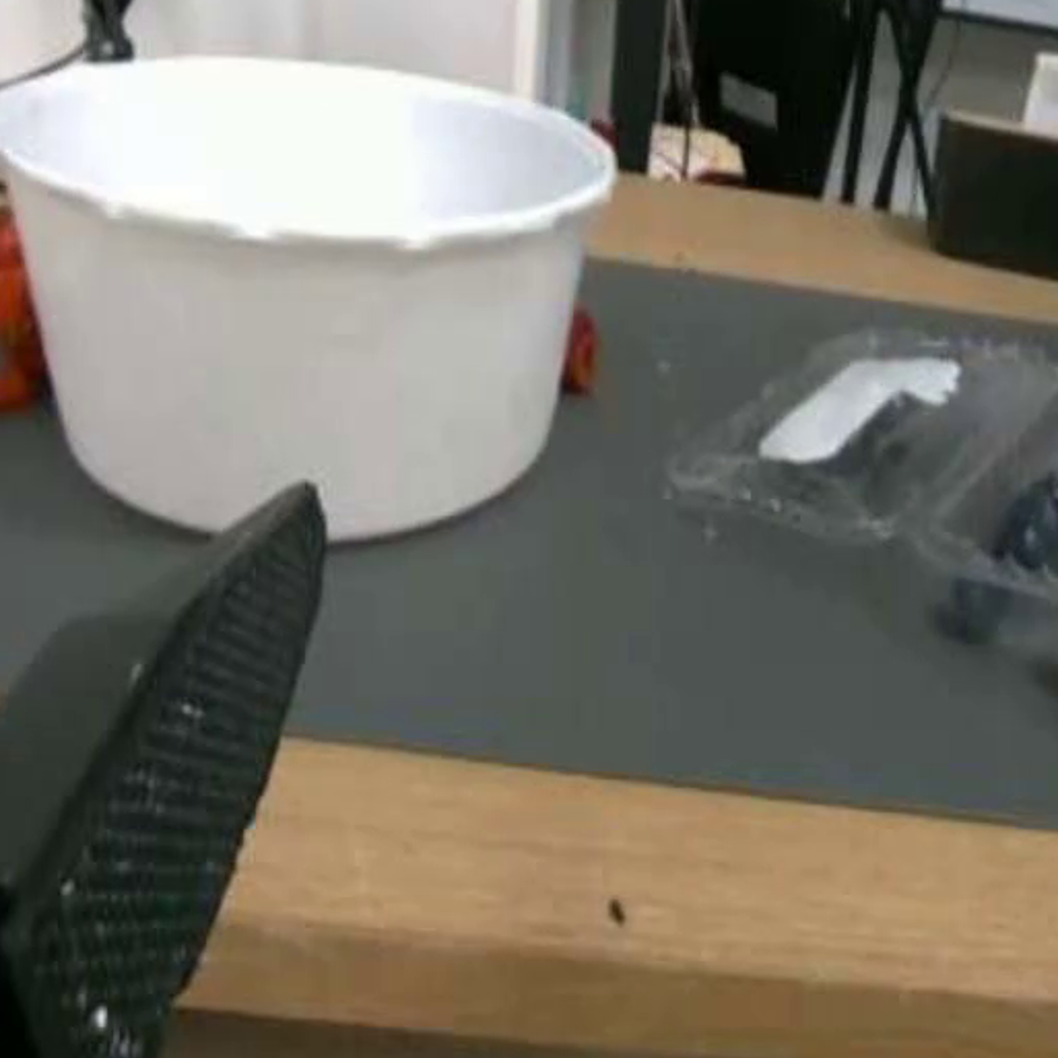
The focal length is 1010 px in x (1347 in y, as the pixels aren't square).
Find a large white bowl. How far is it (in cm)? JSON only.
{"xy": [304, 267], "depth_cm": 29.2}
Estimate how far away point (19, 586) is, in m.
0.304
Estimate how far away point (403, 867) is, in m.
0.239
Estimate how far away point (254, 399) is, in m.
0.310
